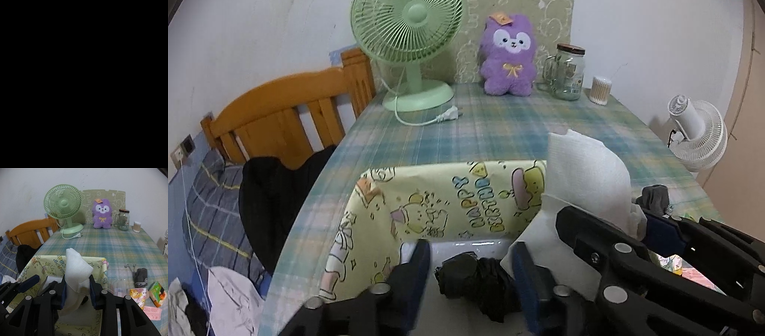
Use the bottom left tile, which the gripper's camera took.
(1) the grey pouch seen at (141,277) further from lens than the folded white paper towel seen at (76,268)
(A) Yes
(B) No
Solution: (A) Yes
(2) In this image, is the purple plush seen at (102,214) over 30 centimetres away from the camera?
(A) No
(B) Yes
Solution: (B) Yes
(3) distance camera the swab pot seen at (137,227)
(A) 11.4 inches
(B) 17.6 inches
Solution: (B) 17.6 inches
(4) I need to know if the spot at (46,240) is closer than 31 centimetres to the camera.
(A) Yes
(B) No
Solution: (B) No
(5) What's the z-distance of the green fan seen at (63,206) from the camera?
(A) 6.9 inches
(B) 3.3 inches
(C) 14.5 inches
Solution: (C) 14.5 inches
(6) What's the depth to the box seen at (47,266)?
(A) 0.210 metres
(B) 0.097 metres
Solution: (A) 0.210 metres
